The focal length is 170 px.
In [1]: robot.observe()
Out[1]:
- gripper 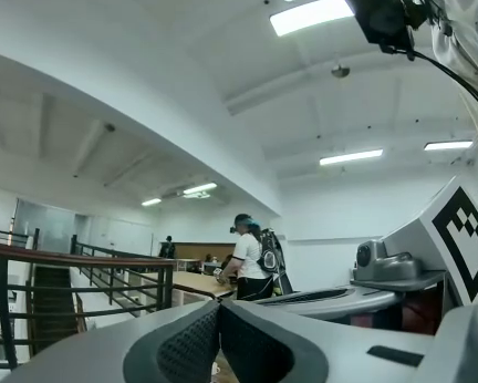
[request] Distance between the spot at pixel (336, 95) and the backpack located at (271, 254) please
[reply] around 2.77 metres
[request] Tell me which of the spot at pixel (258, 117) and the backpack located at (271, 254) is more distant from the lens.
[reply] the spot at pixel (258, 117)
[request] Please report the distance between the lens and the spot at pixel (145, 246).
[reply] around 5.75 metres
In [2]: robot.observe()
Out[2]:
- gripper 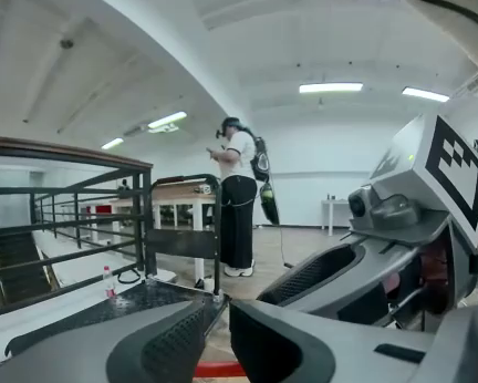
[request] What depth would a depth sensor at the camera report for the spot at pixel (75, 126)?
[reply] around 3.88 metres
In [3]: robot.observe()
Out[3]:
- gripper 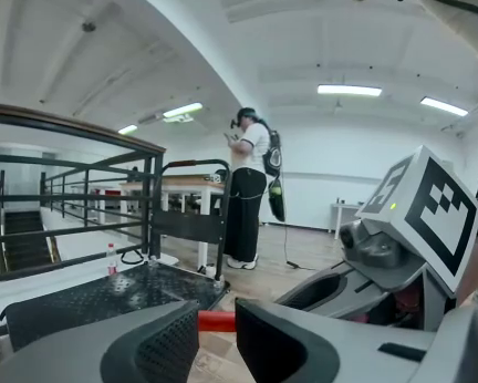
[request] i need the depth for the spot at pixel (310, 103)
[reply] around 4.04 metres
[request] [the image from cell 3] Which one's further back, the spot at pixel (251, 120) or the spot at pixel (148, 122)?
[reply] the spot at pixel (148, 122)
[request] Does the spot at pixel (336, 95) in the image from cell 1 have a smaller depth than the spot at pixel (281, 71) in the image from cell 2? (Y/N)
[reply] Y
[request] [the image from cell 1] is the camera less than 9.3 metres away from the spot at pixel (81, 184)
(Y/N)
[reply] Y
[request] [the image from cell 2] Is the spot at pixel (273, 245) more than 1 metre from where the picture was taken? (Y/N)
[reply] Y
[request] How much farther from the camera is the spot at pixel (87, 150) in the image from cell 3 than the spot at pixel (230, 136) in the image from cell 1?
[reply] 1.90 metres
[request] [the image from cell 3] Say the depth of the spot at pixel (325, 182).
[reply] around 4.27 metres
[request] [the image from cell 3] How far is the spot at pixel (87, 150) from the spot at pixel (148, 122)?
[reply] around 2.79 metres
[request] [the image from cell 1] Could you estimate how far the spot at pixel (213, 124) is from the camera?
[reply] around 2.34 metres
